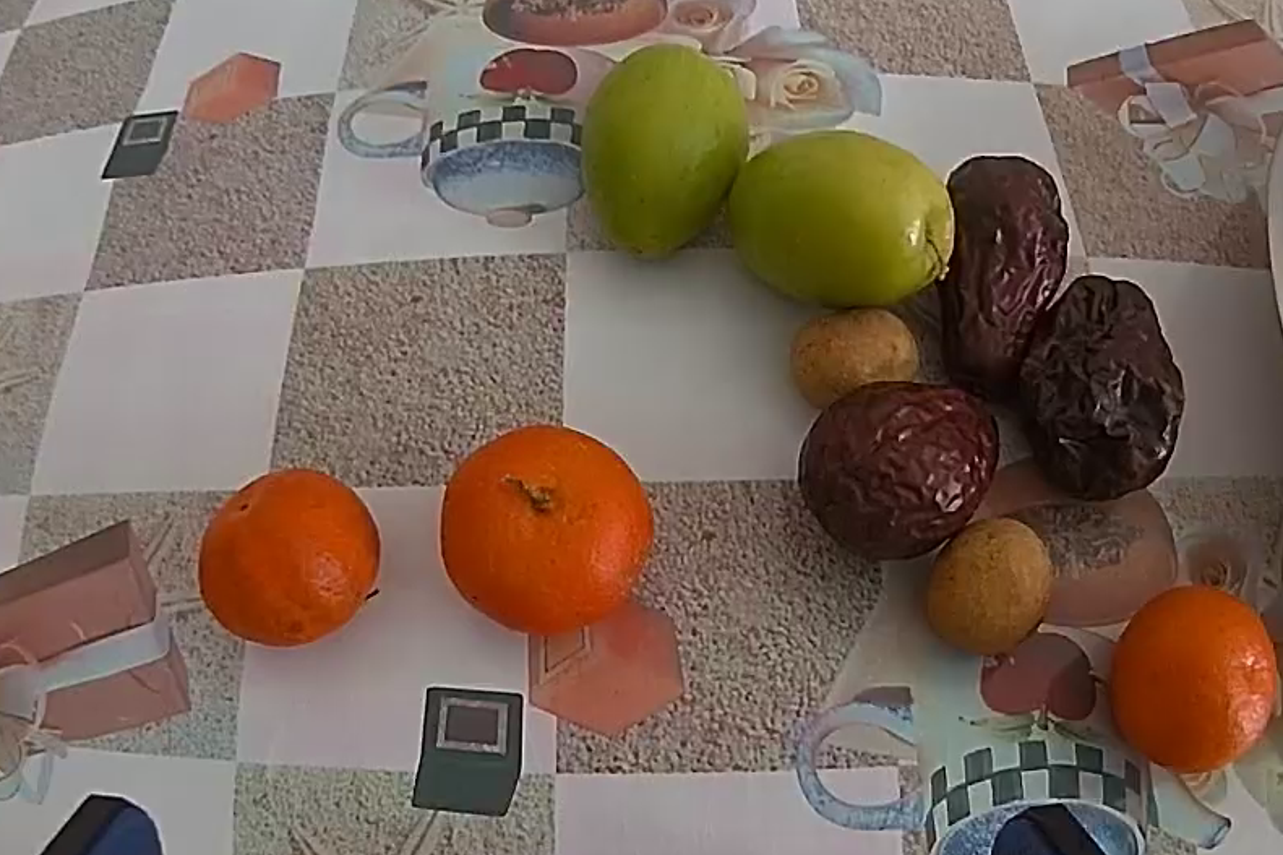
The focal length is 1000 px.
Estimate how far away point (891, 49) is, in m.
0.253
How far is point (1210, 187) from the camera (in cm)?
22.9
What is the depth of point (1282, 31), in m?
0.242
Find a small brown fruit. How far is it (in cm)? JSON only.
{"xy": [996, 575], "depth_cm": 17.4}
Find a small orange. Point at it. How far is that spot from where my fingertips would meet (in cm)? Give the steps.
Where the fingertips would meet: pixel (564, 771), depth ~ 13.1 cm
Small orange: pixel (292, 545), depth ~ 18.0 cm
Ahead = object depth - fingertip depth = 18.0 - 13.1 = 4.9 cm
Right of the fingertips ~ -5.0 cm
Down from the fingertips ~ -2.8 cm
Distance = sqrt(ahead**2 + right**2 + down**2) = sqrt(4.9**2 + (-5.0)**2 + (-2.8)**2) = 7.5 cm
